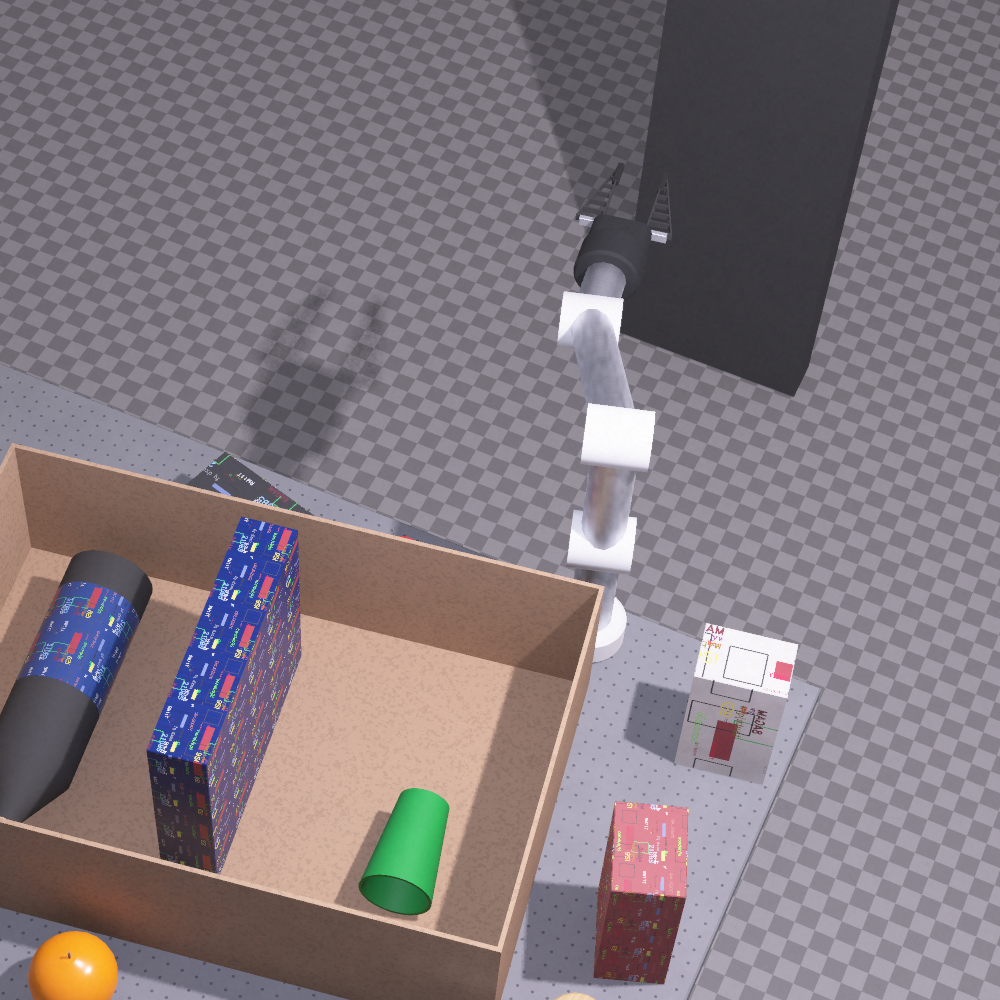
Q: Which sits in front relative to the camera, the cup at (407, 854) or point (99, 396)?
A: cup at (407, 854)
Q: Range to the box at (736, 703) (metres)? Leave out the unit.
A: 2.26
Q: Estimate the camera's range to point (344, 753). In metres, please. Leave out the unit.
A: 2.35
